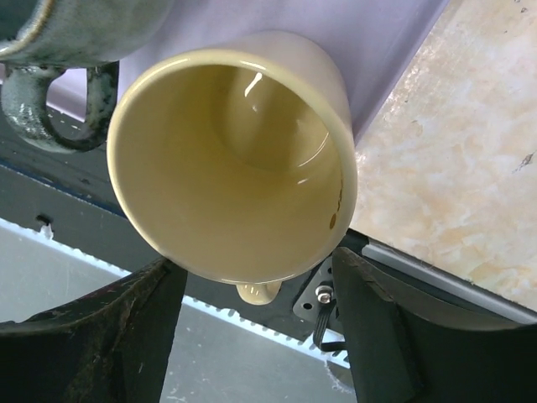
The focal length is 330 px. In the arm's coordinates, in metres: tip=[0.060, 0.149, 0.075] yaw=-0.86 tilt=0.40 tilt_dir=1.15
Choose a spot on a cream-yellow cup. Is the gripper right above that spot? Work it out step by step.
Cream-yellow cup: pixel (232, 165)
Going straight down, the gripper lands at: (280, 183)
Gap right in the image: about -0.024 m
Gap up in the image: about 0.022 m
Image right, in the arm's axes = (cos(yaw), sin(yaw)) = (cos(-0.86), sin(-0.86)) = (0.652, -0.758)
Image up, in the arm's axes = (-sin(yaw), cos(yaw)) = (0.758, 0.652)
Move = gap right * image right + gap up * image up = -0.024 * (0.652, -0.758) + 0.022 * (0.758, 0.652) = (0.001, 0.033) m
Target = tip + move = (0.060, 0.149) + (0.001, 0.033) = (0.061, 0.182) m
Distance to move = sqrt(0.001^2 + 0.033^2) = 0.033 m
Lined up (within 0.02 m)? 0.033 >= 0.02, so no
